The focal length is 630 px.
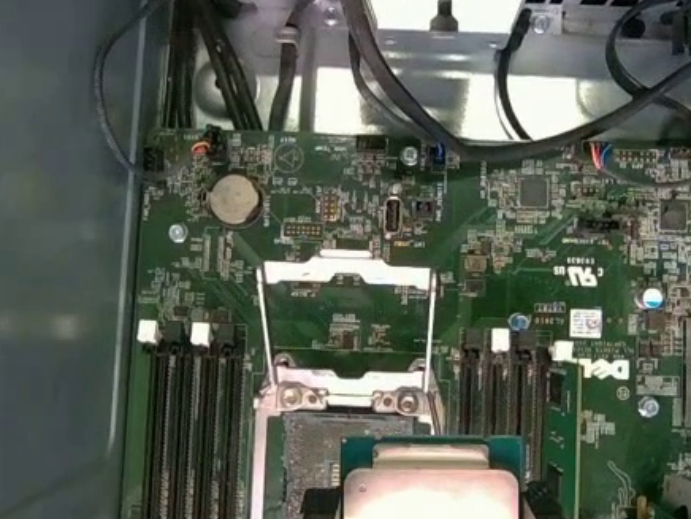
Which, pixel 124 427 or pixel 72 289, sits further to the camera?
pixel 124 427

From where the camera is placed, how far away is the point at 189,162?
0.267 meters

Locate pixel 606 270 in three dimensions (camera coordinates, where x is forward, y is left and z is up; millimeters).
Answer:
(250, -107, -5)

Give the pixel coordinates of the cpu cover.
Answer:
(347, 272)

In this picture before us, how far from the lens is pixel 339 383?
24.6 centimetres

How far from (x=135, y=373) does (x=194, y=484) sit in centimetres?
5.0

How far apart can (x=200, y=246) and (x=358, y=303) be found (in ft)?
0.228

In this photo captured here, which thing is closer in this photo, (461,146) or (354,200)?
(461,146)

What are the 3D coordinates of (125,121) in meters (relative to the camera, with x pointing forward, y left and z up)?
(0.254, 0.086, 0.054)

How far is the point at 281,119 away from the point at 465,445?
0.175m

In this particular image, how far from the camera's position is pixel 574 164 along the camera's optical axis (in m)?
0.255

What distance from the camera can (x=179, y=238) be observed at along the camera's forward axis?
0.264 metres

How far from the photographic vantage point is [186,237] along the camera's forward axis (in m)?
0.264

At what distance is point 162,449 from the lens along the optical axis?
0.841ft

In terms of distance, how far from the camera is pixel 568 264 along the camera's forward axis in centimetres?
25.2

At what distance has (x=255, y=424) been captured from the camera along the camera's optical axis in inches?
10.03

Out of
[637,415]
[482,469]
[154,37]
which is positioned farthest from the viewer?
[154,37]
